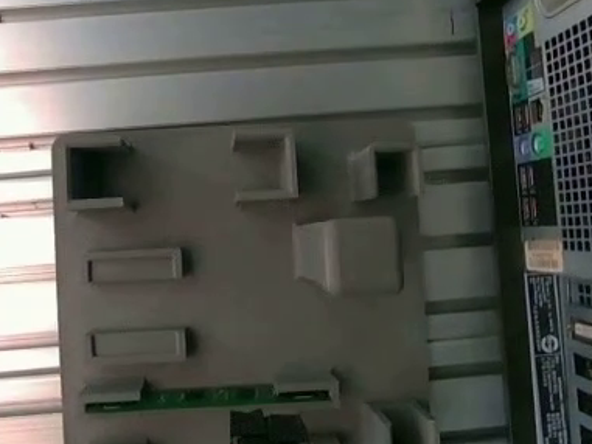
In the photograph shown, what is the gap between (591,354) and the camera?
0.35 m

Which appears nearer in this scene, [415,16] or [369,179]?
[369,179]

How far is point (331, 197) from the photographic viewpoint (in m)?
0.37

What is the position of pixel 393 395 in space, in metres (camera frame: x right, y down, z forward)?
(0.057, 0.103, 0.376)

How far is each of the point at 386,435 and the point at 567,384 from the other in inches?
4.68

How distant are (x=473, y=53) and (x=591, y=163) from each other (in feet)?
0.40

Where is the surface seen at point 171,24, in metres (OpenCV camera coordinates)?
(-0.076, -0.121, 0.368)

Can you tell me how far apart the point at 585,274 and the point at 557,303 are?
63 mm

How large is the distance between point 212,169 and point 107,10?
0.389ft

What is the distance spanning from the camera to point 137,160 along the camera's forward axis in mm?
357

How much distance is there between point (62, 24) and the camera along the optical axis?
35.9 cm

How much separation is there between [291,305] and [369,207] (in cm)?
7.5

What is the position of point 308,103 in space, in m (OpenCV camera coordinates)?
(0.007, -0.073, 0.378)

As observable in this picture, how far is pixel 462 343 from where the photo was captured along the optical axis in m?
0.39

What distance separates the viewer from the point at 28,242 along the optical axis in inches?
13.98

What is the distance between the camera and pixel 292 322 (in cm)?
36.8

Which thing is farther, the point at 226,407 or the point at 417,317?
the point at 417,317

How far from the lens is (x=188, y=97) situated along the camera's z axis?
1.208 ft

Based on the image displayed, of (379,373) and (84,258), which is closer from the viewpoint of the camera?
(84,258)

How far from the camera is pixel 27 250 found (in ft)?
1.16

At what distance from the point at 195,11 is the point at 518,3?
18.7cm
